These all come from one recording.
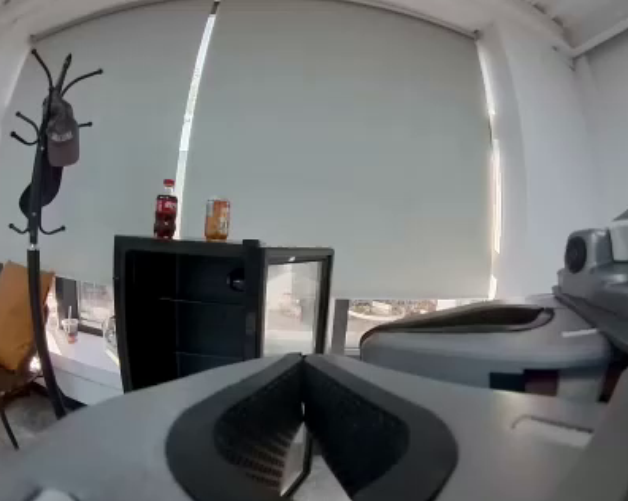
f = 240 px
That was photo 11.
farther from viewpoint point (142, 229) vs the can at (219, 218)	Point (142, 229)
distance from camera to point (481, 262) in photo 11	127.4 cm
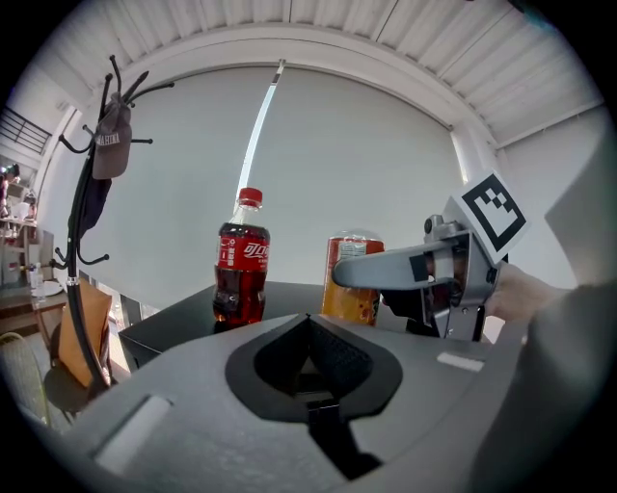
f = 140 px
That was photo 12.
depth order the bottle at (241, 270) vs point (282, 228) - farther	Point (282, 228)
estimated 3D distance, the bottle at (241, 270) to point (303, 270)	53.7 cm
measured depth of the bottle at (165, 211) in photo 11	57.2 cm
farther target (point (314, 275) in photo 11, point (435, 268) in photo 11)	Point (435, 268) in photo 11
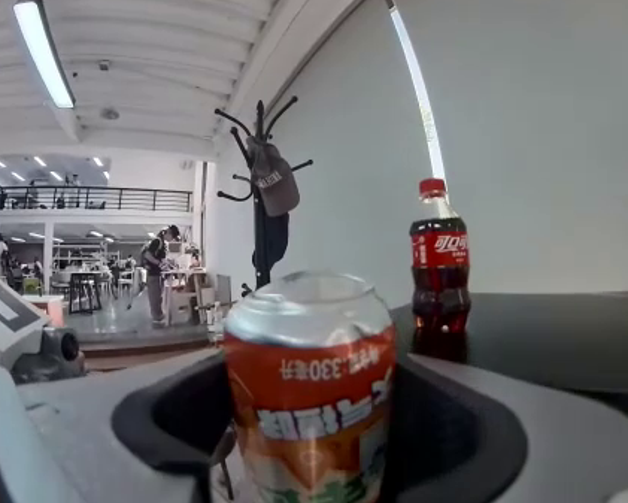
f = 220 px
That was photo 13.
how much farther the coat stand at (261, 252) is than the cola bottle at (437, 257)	54.0 cm
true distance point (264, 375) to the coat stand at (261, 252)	70.0 cm
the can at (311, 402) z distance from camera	6.0 cm
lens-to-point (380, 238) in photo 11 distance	118.3 cm
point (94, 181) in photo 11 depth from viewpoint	98.2 cm
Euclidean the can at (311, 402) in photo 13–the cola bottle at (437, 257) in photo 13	19.0 cm
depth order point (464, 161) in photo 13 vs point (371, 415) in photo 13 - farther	Point (464, 161) in photo 13
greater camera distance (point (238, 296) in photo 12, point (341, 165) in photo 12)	Point (341, 165) in photo 12
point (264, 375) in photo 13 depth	6.1 cm
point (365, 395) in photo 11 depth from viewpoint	6.8 cm
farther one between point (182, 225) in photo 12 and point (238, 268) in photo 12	Point (182, 225) in photo 12
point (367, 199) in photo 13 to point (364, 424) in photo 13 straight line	96.0 cm
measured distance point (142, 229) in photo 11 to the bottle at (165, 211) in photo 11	66.1 cm
